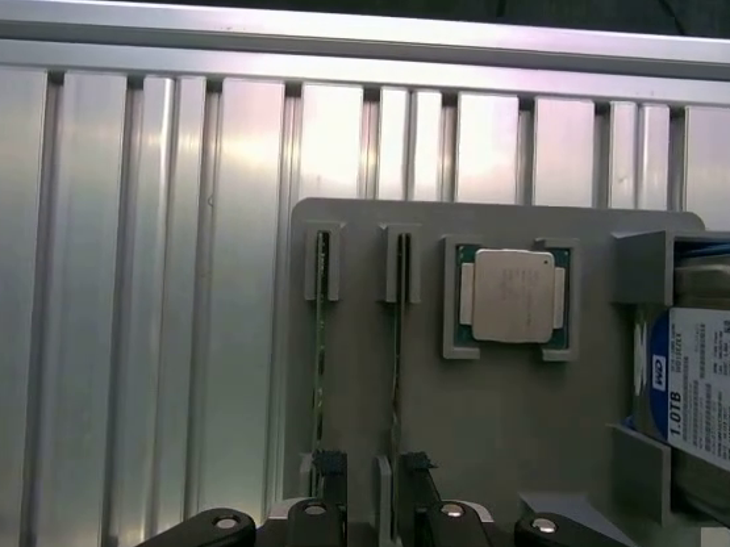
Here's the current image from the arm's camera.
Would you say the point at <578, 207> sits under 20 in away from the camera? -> yes
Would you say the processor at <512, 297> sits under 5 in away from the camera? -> no
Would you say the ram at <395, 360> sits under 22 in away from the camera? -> yes
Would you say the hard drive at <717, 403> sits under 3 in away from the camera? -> no
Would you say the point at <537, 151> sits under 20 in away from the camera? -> yes
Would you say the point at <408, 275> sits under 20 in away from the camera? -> yes
